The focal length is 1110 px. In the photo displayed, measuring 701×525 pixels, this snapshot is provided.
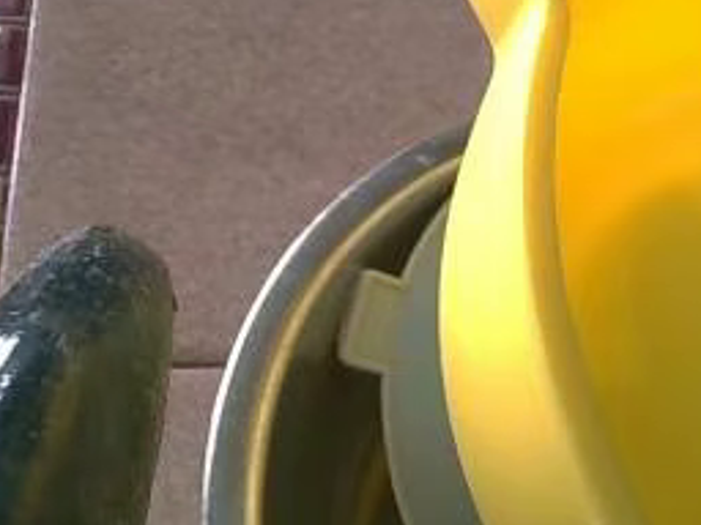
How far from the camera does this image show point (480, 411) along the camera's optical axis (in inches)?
3.33

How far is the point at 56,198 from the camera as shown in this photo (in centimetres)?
19.0

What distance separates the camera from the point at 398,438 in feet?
0.488

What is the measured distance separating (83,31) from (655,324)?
0.136 meters

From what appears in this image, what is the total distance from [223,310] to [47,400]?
108 mm

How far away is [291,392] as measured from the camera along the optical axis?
5.91 inches

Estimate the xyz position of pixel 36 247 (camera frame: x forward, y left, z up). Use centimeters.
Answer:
(18.3, 5.1, 0.3)

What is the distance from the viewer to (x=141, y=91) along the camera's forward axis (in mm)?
209

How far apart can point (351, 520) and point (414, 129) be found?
0.089 meters

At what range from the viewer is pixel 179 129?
20.4 centimetres

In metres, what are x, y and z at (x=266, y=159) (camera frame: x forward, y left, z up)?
(0.203, 0.015, 0.019)

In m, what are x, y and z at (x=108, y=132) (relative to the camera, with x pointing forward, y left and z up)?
(0.202, 0.044, 0.024)

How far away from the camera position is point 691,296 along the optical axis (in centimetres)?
13.4

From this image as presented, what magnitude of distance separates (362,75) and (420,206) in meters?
0.062

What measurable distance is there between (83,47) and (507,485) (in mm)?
159

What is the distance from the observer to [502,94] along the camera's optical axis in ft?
0.298

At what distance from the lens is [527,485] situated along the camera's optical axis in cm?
7.8
